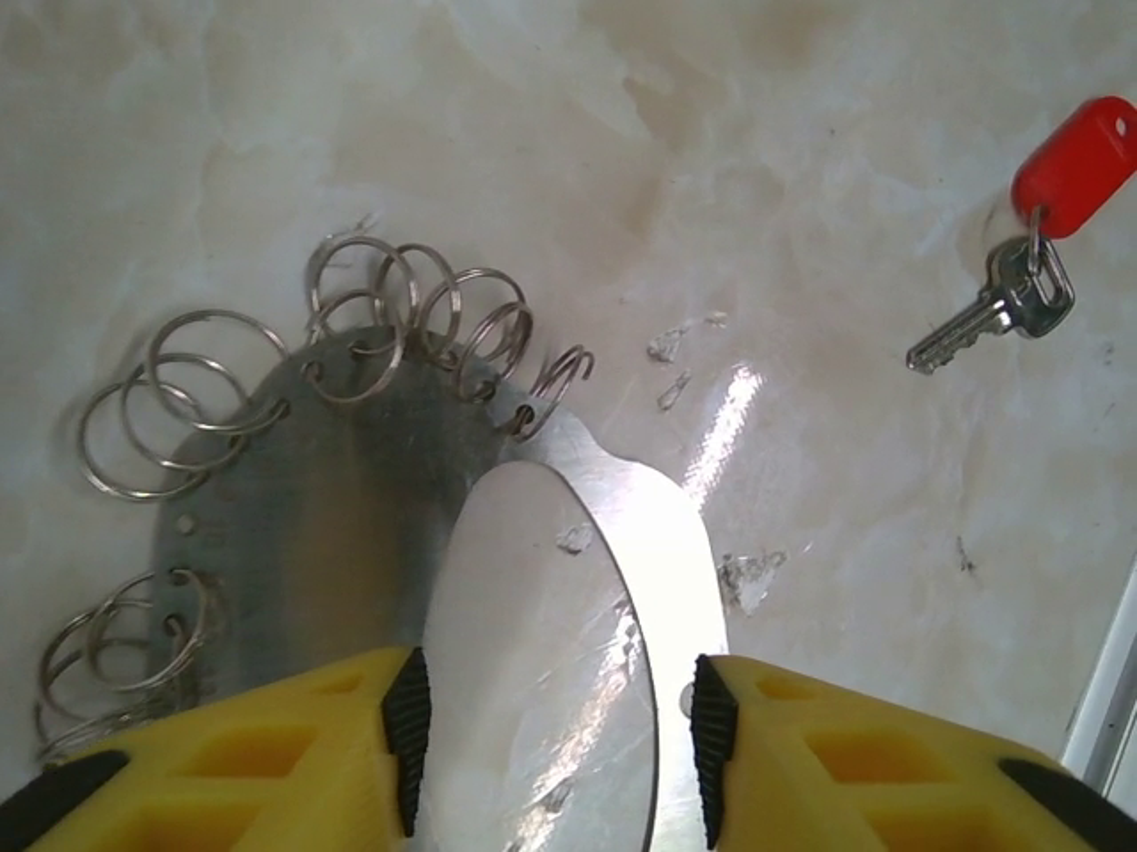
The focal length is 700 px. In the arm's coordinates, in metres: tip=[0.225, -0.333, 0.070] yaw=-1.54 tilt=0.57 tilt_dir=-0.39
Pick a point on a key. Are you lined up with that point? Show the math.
Key: pixel (1017, 300)
Where the gripper would land: (496, 610)
Offset right in the picture ≈ 0.133 m
Offset up in the picture ≈ 0.073 m
Picture right, in the arm's axes = (cos(yaw), sin(yaw)) = (cos(-1.54), sin(-1.54)) = (0.031, -1.000)
Picture up, in the arm's axes = (-sin(yaw), cos(yaw)) = (1.000, 0.031)
Move = offset right · picture right + offset up · picture up = 0.133 · (0.031, -1.000) + 0.073 · (1.000, 0.031) = (0.077, -0.131) m
Target = tip + move = (0.225, -0.333) + (0.077, -0.131) = (0.302, -0.464) m
Distance to move = √(0.077² + (-0.131)²) = 0.152 m
Lined up (within 0.02 m)? 0.152 ≥ 0.02, so no
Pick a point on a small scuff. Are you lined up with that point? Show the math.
Small scuff: pixel (668, 398)
Where the gripper would land: (496, 610)
Offset right in the picture ≈ 0.038 m
Offset up in the picture ≈ 0.046 m
Picture right, in the arm's axes = (cos(yaw), sin(yaw)) = (cos(-1.54), sin(-1.54)) = (0.031, -1.000)
Picture up, in the arm's axes = (-sin(yaw), cos(yaw)) = (1.000, 0.031)
Move = offset right · picture right + offset up · picture up = 0.038 · (0.031, -1.000) + 0.046 · (1.000, 0.031) = (0.047, -0.037) m
Target = tip + move = (0.225, -0.333) + (0.047, -0.037) = (0.272, -0.370) m
Distance to move = √(0.047² + (-0.037)²) = 0.060 m
Lined up (within 0.02 m)? 0.060 ≥ 0.02, so no
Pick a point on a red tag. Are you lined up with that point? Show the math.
Red tag: pixel (1084, 164)
Where the gripper would land: (496, 610)
Offset right in the picture ≈ 0.152 m
Offset up in the picture ≈ 0.109 m
Picture right, in the arm's axes = (cos(yaw), sin(yaw)) = (cos(-1.54), sin(-1.54)) = (0.031, -1.000)
Picture up, in the arm's axes = (-sin(yaw), cos(yaw)) = (1.000, 0.031)
Move = offset right · picture right + offset up · picture up = 0.152 · (0.031, -1.000) + 0.109 · (1.000, 0.031) = (0.114, -0.149) m
Target = tip + move = (0.225, -0.333) + (0.114, -0.149) = (0.339, -0.482) m
Distance to move = √(0.114² + (-0.149)²) = 0.188 m
Lined up (within 0.02 m)? 0.188 ≥ 0.02, so no
